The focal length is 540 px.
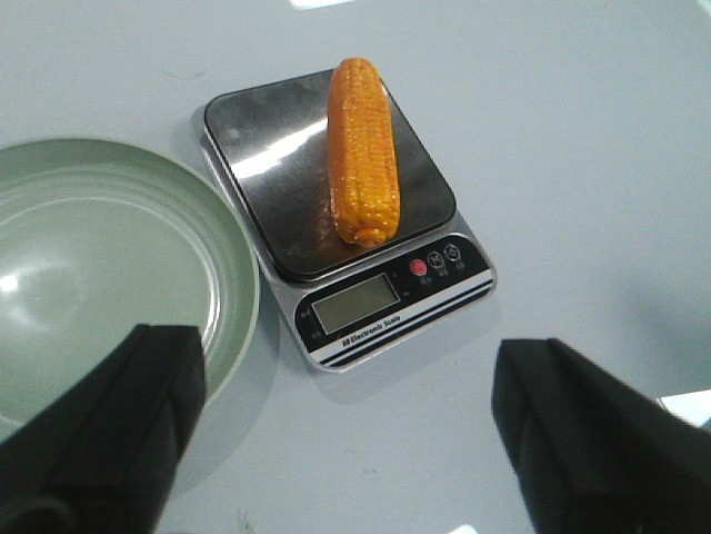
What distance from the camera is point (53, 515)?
0.221 ft

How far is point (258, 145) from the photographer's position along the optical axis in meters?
0.355

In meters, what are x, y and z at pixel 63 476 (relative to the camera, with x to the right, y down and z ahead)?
(-0.037, 0.030, 0.070)

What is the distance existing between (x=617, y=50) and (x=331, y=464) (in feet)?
1.656

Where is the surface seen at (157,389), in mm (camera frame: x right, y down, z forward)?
(-32, 24, 88)

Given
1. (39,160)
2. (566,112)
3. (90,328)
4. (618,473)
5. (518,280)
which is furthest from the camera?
(566,112)

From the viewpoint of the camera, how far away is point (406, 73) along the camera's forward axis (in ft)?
1.567

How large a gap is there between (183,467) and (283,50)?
1.057 feet

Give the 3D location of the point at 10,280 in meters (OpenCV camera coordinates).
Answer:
(-0.195, 0.022, 0.309)

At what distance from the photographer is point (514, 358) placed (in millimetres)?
100

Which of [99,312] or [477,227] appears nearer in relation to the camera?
[99,312]

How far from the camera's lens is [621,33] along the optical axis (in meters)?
0.588

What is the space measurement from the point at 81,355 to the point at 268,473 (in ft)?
0.399

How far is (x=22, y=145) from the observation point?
1.059 feet

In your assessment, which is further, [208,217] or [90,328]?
[208,217]

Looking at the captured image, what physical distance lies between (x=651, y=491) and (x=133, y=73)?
418 millimetres

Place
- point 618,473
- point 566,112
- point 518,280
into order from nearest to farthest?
point 618,473
point 518,280
point 566,112

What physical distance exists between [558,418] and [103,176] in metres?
0.330

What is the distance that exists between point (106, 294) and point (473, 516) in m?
0.252

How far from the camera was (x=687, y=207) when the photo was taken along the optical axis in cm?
49.3

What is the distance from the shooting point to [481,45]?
52.1 cm

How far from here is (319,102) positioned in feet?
1.263

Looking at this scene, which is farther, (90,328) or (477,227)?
(477,227)
